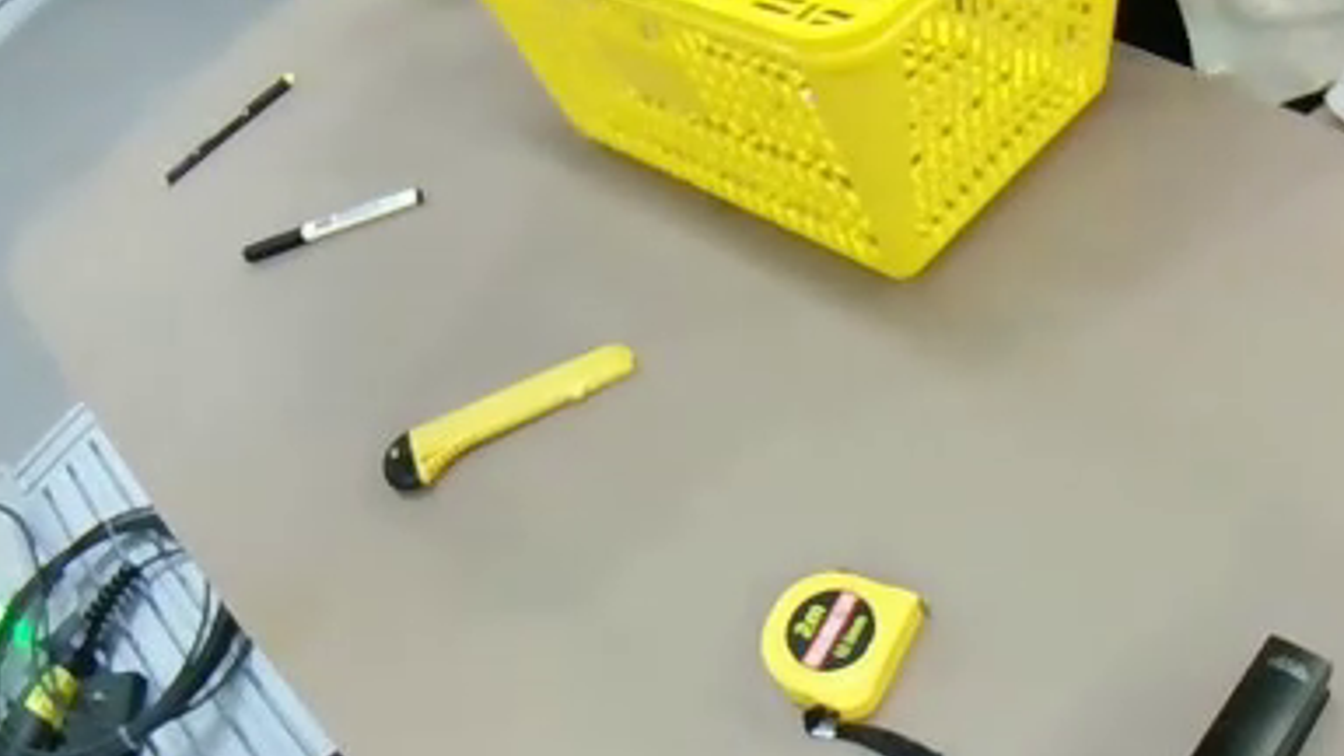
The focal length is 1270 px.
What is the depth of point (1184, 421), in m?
0.573
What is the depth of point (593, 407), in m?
0.650
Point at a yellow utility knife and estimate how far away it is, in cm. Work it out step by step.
Location: (453, 435)
Endpoints: (386, 477), (618, 348)
Size in the image = √((618 - 386)² + (477 - 348)²) = 265 px
Actual size ≈ 14.1 cm
Depth = focal length × actual size / size in the image = 1270 × 14.1 / 265 = 67.6 cm
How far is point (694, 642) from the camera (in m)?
0.565
